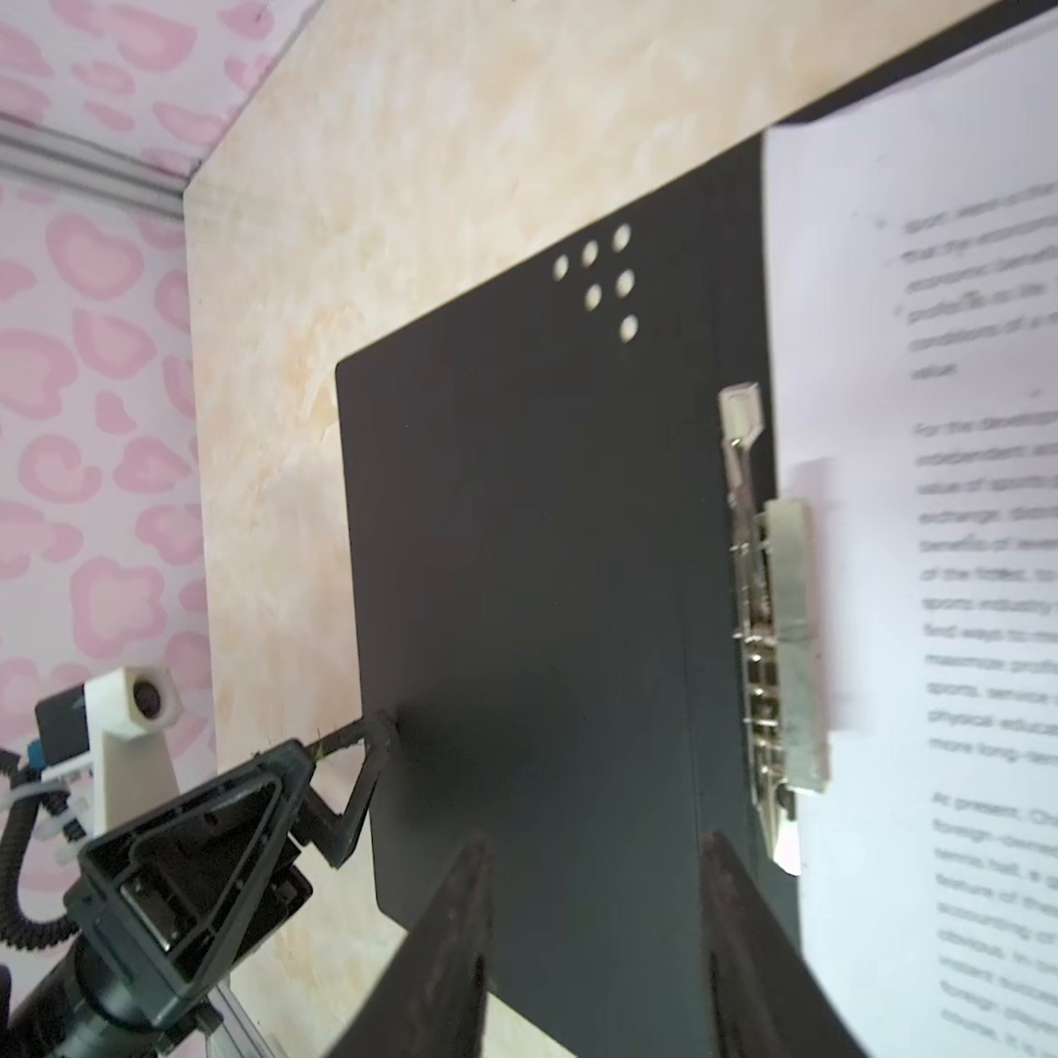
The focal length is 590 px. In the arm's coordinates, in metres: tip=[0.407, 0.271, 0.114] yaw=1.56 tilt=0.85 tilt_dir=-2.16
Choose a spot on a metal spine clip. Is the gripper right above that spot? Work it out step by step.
Metal spine clip: pixel (780, 640)
Going straight down, the gripper lands at: (825, 708)
Error right in the picture: about -0.013 m
Error up in the picture: about 0.016 m
Picture right, in the arm's axes = (cos(yaw), sin(yaw)) = (cos(1.56), sin(1.56)) = (0.011, 1.000)
Picture up, in the arm's axes = (-sin(yaw), cos(yaw)) = (-1.000, 0.011)
Move = error right * picture right + error up * picture up = -0.013 * (0.011, 1.000) + 0.016 * (-1.000, 0.011) = (-0.016, -0.013) m
Target = tip + move = (0.407, 0.271) + (-0.016, -0.013) = (0.391, 0.258) m
Distance to move = sqrt((-0.016)^2 + (-0.013)^2) = 0.021 m
Lined up (within 0.02 m)? 0.021 >= 0.02, so no
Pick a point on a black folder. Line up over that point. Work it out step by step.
Black folder: pixel (528, 552)
Going straight down, the gripper lands at: (825, 708)
Error right in the picture: about -0.125 m
Error up in the picture: about 0.036 m
Picture right, in the arm's axes = (cos(yaw), sin(yaw)) = (cos(1.56), sin(1.56)) = (0.011, 1.000)
Picture up, in the arm's axes = (-sin(yaw), cos(yaw)) = (-1.000, 0.011)
Move = error right * picture right + error up * picture up = -0.125 * (0.011, 1.000) + 0.036 * (-1.000, 0.011) = (-0.037, -0.125) m
Target = tip + move = (0.407, 0.271) + (-0.037, -0.125) = (0.370, 0.146) m
Distance to move = sqrt((-0.037)^2 + (-0.125)^2) = 0.130 m
Lined up already (within 0.02 m)? 0.130 >= 0.02, so no
